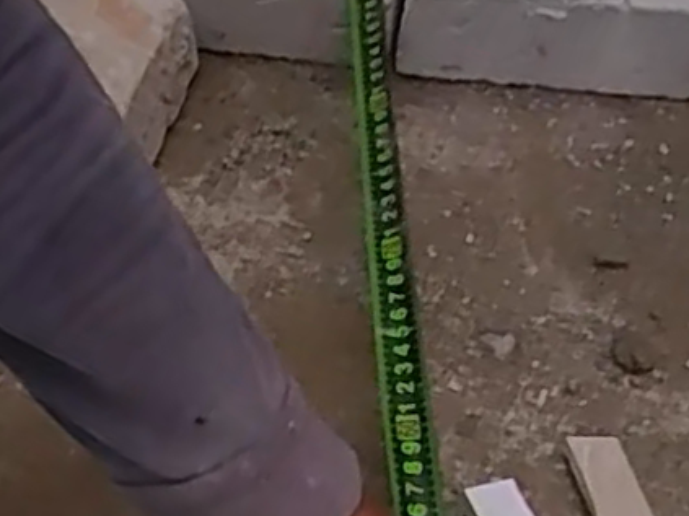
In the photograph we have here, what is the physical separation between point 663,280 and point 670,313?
2.6 centimetres

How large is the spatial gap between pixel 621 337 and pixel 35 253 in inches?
14.33

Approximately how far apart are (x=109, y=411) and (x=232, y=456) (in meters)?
0.039

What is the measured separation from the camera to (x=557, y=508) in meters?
0.503

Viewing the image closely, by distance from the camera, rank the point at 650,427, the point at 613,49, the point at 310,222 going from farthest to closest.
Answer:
the point at 613,49 > the point at 310,222 > the point at 650,427

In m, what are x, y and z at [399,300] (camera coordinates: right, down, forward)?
(0.027, 0.021, 0.514)

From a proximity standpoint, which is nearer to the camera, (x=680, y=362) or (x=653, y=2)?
(x=680, y=362)

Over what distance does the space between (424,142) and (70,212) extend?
38.7cm

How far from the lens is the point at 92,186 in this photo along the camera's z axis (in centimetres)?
30.7

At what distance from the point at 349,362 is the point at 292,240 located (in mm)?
93

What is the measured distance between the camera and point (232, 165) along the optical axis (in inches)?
25.82

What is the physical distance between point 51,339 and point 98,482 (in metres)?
0.234

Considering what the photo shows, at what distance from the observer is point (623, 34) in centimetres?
66.3

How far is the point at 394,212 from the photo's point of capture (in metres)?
0.545

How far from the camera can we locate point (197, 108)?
700mm

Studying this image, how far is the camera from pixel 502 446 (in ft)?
1.716

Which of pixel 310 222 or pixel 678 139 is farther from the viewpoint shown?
pixel 678 139

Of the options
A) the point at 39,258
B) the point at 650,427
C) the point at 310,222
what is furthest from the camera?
the point at 310,222

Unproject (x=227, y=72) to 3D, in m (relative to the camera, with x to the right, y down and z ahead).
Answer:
(-0.079, -0.125, 0.711)

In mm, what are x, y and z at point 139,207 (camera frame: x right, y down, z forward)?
(-61, -15, 315)

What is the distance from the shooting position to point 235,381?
323mm

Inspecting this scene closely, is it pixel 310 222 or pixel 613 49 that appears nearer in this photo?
pixel 310 222

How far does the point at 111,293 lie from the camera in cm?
31.0
